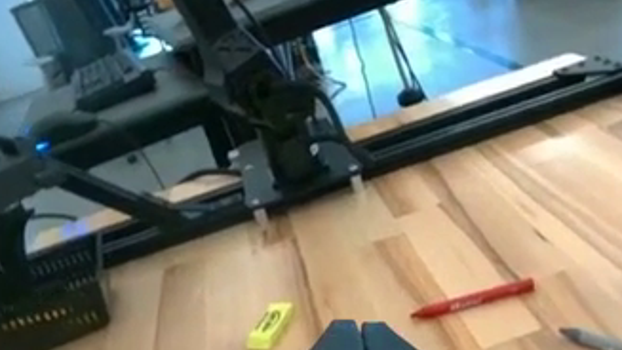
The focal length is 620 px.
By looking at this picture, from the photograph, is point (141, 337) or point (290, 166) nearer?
point (141, 337)

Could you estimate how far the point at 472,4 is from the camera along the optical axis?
477.6cm

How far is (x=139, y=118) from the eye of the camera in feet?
3.30

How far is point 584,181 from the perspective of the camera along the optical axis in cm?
53.4

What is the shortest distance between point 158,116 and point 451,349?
73.8 cm

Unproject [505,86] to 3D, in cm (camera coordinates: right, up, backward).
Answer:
(23.7, 10.6, -76.9)

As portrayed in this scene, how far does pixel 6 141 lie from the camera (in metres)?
0.51

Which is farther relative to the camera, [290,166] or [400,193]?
[290,166]

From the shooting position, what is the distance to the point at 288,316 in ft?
1.56

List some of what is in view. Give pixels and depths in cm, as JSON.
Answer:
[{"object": "flat yellow eraser", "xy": [269, 326], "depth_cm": 47.0}, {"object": "short red crayon", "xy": [474, 297], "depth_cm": 42.7}]

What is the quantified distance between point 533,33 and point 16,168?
3.64 m

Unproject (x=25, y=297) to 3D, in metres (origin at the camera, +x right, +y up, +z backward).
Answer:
(-0.289, -0.125, -0.612)

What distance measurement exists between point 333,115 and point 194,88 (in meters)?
0.42

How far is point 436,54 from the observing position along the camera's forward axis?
3877 millimetres

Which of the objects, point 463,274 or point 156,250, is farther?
point 156,250

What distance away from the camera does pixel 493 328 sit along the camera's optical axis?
1.314 ft

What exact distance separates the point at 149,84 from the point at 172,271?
593mm

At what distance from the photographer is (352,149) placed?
2.266 ft
